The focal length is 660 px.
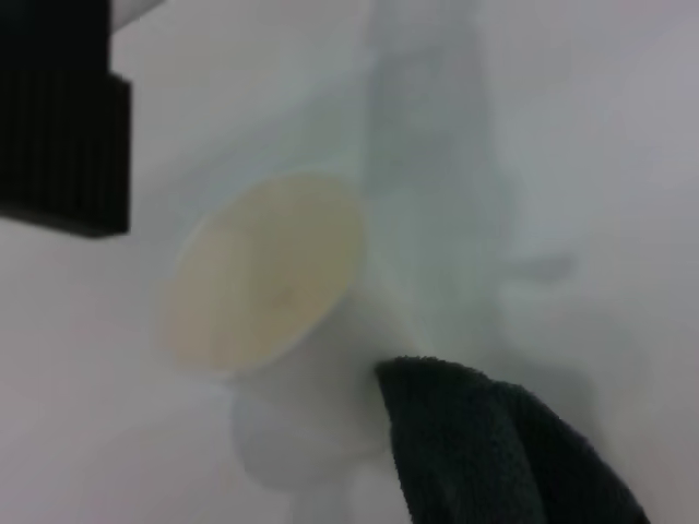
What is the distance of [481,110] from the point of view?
315 millimetres

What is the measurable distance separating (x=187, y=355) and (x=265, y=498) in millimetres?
78

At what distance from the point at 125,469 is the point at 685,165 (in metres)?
0.252

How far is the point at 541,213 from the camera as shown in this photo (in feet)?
0.863

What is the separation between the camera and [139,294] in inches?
13.76

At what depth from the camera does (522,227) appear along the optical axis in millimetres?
263

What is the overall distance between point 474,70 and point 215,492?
9.11 inches

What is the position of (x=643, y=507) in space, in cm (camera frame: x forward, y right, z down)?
(18.6, 8.4, 6.7)

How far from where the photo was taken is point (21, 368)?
357 millimetres

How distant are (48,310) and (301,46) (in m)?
0.223

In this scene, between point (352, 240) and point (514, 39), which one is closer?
point (352, 240)

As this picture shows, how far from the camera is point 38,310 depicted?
0.382 meters

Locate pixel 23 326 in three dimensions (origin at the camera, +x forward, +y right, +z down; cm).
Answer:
(38.0, -18.0, 3.5)

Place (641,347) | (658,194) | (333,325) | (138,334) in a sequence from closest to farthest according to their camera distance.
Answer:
(333,325) → (641,347) → (658,194) → (138,334)

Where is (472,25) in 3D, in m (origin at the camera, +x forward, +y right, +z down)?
(0.358, 0.070, -0.128)

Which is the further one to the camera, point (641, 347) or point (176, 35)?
point (176, 35)

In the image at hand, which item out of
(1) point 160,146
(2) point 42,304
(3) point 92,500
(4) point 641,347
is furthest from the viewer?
(1) point 160,146

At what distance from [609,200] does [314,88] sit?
0.199 meters

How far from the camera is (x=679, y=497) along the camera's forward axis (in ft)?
0.604

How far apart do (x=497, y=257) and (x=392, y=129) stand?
0.107 meters

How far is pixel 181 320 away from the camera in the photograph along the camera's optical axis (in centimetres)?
20.2

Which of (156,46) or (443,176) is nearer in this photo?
(443,176)

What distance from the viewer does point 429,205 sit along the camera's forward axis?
293 millimetres
